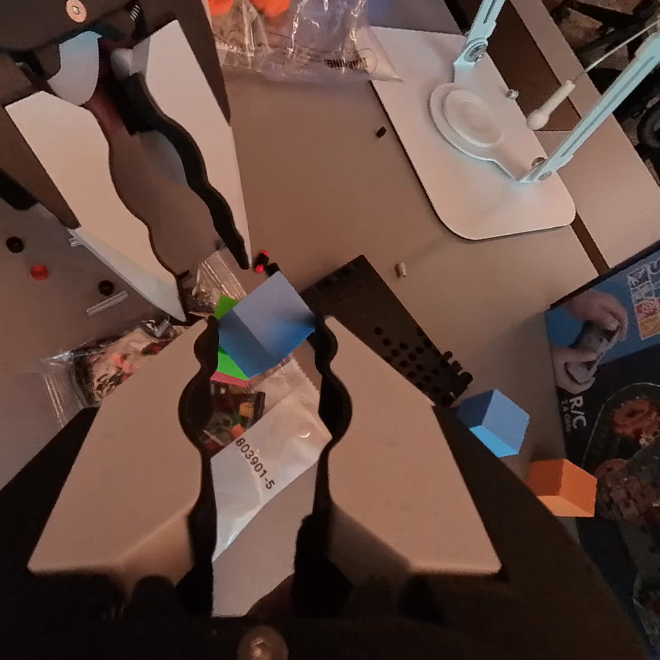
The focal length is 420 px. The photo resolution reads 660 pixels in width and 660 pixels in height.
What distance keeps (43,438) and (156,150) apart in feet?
0.485

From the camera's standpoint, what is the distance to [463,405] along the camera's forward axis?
25.8 cm

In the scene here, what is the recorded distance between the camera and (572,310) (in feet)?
1.125

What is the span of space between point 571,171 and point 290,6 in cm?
30.9

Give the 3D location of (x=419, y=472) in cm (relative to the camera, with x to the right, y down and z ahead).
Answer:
(1.6, 2.7, 8.0)

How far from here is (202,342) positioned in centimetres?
11.3

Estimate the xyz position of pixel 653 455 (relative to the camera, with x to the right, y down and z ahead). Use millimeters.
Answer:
(176, 74, 263)

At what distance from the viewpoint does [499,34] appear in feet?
1.722

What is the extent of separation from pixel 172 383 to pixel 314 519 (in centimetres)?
15.1

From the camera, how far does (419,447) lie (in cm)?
8.6

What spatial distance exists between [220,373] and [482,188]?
0.302m

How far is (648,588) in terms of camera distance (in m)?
0.245

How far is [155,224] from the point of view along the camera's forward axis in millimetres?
246

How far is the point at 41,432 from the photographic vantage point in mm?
175

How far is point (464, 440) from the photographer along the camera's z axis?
0.291 ft

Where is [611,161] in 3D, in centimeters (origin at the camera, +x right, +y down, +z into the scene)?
(28.8, -17.2, 51.6)

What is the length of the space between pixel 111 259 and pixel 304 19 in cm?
27.2
